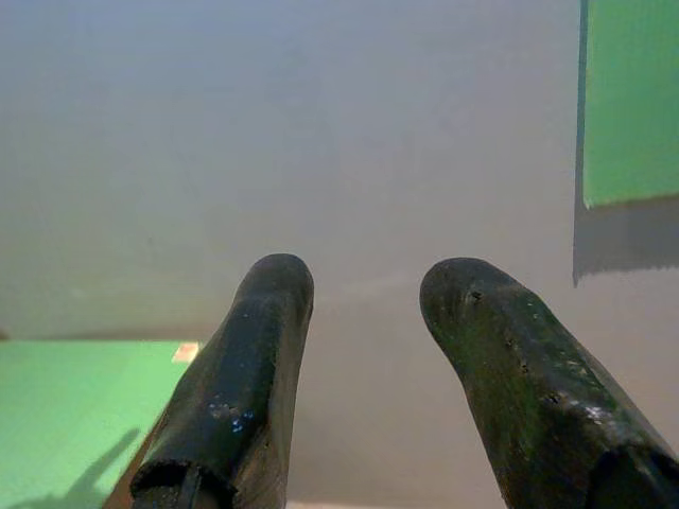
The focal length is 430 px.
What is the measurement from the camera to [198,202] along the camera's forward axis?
37.9 centimetres

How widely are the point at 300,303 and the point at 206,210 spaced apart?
314mm

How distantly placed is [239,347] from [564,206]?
0.312 m

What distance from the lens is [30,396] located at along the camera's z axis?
47.7 centimetres

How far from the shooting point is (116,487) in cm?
34.8

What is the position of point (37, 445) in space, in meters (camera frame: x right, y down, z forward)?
(-0.286, 0.187, 0.409)

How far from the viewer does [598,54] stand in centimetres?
24.3

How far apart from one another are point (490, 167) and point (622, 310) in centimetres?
18.2

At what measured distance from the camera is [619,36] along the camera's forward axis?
235mm

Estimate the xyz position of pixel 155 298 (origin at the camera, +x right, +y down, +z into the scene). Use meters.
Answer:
(-0.203, 0.054, 0.477)

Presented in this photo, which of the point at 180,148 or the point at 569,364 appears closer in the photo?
the point at 569,364

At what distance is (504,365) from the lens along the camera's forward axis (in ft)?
0.223

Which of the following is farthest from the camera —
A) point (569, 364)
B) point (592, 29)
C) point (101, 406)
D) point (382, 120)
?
point (101, 406)

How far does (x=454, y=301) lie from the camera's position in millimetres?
87

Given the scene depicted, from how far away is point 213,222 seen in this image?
15.40 inches

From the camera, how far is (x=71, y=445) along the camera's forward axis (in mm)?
396

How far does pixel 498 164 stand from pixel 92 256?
40.4cm

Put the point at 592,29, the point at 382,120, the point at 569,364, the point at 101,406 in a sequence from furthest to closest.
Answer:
the point at 101,406, the point at 382,120, the point at 592,29, the point at 569,364

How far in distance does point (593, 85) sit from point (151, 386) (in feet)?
1.469

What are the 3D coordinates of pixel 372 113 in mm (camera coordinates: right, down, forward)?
(24, -95, 300)

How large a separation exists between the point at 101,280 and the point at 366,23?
0.390m

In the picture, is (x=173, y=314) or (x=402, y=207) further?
(x=173, y=314)

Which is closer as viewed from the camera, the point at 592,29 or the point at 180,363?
the point at 592,29
